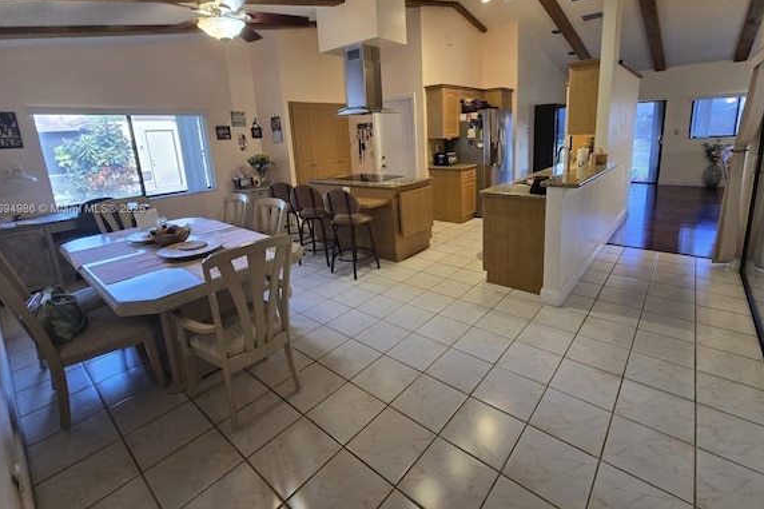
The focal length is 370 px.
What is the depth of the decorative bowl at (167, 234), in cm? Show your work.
Edge pixels: (150, 239), (190, 228)
Physical size ≈ 30.3 cm
Apparent size = √((190 − 150)² + (239 − 228)²) = 41 px
Depth = focal length × physical size / apparent size = 370 × 30.3 / 41 = 273.4 cm
